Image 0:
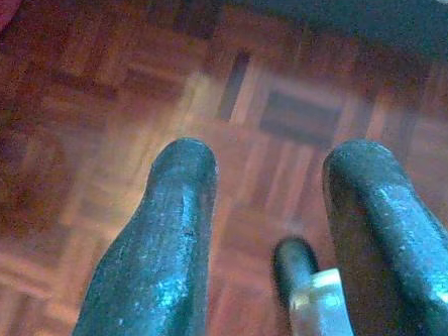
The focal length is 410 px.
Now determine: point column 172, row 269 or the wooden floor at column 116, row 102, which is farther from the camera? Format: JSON {"answer": "wooden floor at column 116, row 102"}
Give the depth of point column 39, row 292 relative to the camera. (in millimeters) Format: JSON {"answer_mm": 719}
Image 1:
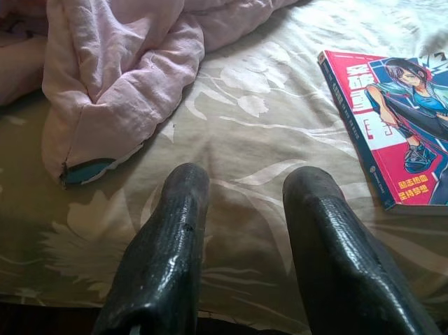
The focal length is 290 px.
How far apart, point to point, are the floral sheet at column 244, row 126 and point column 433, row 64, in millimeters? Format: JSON {"answer_mm": 250}
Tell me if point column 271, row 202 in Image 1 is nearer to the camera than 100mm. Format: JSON {"answer": false}
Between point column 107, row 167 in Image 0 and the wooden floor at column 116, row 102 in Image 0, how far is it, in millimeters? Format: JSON {"answer_mm": 117}
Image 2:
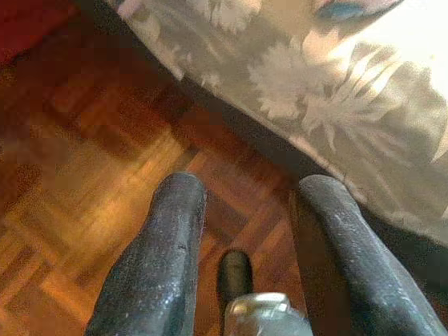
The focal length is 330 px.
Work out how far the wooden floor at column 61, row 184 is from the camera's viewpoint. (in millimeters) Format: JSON {"answer_mm": 681}
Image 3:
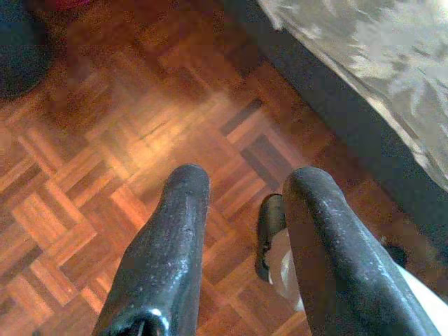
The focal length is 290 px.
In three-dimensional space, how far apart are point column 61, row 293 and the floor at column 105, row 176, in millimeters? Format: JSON {"answer_mm": 281}
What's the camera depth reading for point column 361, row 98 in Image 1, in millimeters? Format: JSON {"answer_mm": 268}
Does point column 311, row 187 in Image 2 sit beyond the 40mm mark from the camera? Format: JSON {"answer": true}
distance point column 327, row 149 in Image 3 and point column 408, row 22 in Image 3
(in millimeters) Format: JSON {"answer_mm": 395}
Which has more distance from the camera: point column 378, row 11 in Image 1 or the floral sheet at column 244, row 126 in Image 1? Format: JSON {"answer": "point column 378, row 11 in Image 1"}
